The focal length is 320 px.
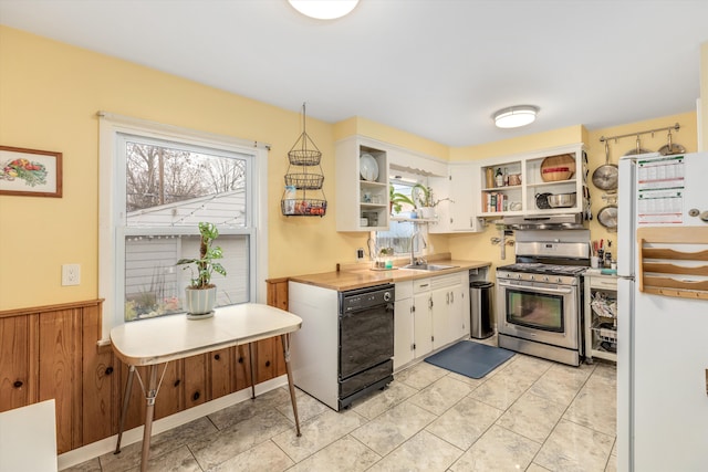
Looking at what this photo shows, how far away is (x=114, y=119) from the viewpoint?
209cm

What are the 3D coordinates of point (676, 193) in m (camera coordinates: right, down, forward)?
(1.42, -0.18, 1.42)

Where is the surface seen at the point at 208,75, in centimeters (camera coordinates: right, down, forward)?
(-106, -117, 235)

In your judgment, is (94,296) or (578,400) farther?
(578,400)

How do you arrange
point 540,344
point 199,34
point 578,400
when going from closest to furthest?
point 199,34, point 578,400, point 540,344

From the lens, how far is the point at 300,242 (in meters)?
3.07

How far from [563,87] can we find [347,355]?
270 cm

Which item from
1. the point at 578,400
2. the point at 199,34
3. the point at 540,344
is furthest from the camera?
the point at 540,344

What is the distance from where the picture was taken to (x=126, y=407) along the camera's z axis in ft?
6.51

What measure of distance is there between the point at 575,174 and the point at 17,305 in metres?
4.80

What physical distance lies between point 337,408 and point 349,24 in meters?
2.56

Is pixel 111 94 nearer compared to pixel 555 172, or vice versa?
pixel 111 94

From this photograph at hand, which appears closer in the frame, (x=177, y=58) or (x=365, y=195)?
(x=177, y=58)

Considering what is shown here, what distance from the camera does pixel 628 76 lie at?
2387 mm

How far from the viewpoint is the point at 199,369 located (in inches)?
95.7

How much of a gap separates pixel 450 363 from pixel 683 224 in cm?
236

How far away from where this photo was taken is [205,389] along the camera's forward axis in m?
2.46

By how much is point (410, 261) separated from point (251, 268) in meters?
2.12

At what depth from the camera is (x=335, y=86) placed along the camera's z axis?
99.5 inches

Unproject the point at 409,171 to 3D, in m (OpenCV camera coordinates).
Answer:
(0.71, -0.81, 4.08)

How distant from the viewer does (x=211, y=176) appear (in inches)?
103

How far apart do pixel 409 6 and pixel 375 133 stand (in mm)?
1675

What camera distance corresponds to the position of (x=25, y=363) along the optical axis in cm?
182
